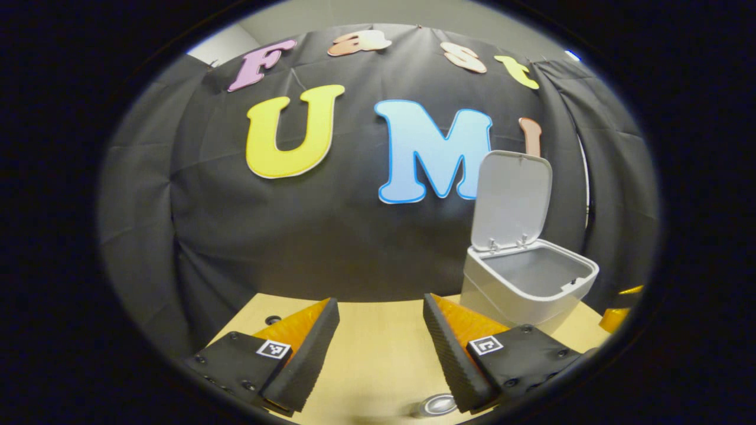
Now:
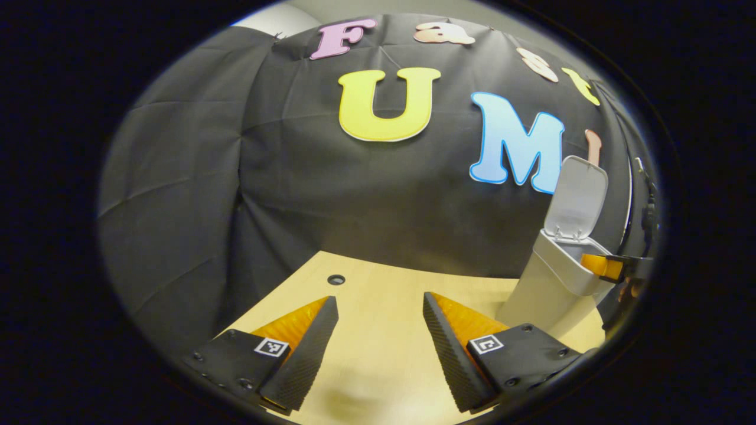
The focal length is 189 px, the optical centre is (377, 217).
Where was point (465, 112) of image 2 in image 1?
[370, 127]
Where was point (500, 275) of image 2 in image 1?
[448, 294]
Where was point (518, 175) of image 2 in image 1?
[440, 187]
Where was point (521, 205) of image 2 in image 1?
[452, 218]
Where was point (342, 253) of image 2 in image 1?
[278, 294]
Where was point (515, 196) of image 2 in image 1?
[442, 211]
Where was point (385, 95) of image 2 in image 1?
[288, 124]
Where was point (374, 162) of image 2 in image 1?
[281, 199]
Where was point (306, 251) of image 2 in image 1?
[245, 294]
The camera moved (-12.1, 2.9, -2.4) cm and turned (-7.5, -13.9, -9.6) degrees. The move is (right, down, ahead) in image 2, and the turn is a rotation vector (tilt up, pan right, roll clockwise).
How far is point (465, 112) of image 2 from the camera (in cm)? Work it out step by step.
In image 1: (370, 127)
Lens distortion: too large to triangulate
Estimated depth ~ 42.9 cm
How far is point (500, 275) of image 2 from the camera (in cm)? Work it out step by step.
In image 1: (448, 294)
Lens distortion: too large to triangulate
Estimated depth ~ 54.7 cm
